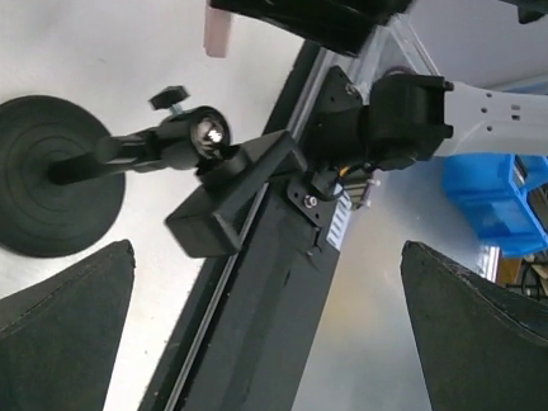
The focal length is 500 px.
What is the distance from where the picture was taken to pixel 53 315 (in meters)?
0.097

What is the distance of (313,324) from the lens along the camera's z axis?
538 millimetres

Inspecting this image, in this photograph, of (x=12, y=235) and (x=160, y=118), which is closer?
(x=12, y=235)

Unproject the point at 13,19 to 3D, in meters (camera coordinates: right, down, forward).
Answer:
(-0.179, -0.128, 0.336)

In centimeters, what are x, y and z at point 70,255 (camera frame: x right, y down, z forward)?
(-14.4, 3.5, 35.1)

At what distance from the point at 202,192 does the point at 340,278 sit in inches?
15.00

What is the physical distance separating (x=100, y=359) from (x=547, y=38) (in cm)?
79.0

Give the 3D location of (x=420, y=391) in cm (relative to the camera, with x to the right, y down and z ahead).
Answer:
(20.6, 26.1, 70.3)

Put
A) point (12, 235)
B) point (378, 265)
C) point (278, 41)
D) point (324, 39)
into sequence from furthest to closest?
point (378, 265) > point (278, 41) > point (12, 235) > point (324, 39)

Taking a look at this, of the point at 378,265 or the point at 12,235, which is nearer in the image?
the point at 12,235

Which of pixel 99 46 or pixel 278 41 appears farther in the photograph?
pixel 278 41

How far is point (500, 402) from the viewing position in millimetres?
87

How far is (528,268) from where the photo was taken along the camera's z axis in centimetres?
349.8

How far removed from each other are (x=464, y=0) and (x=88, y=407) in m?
0.750

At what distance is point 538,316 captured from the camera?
0.089m

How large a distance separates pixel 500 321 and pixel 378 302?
57.1 centimetres

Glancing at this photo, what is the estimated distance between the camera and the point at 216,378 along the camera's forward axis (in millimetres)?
437

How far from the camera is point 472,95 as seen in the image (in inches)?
18.64

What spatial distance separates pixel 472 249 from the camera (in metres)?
0.883

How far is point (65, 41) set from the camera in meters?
0.362

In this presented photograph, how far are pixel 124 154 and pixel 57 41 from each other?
187mm

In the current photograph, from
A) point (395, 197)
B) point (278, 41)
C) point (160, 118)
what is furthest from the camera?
point (395, 197)

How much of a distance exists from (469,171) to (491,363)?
0.744 meters
